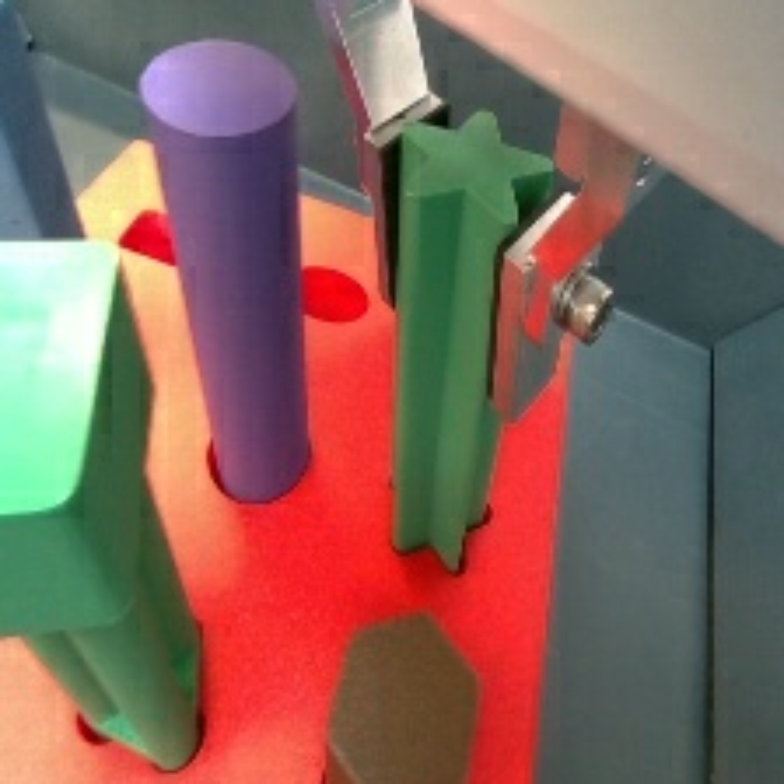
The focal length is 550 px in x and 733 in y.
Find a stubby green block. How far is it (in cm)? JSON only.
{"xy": [89, 575], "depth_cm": 7.4}
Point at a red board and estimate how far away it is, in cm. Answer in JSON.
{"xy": [278, 589], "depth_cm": 17.0}
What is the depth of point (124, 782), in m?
0.138
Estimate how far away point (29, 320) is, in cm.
7.8
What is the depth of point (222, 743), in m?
0.145
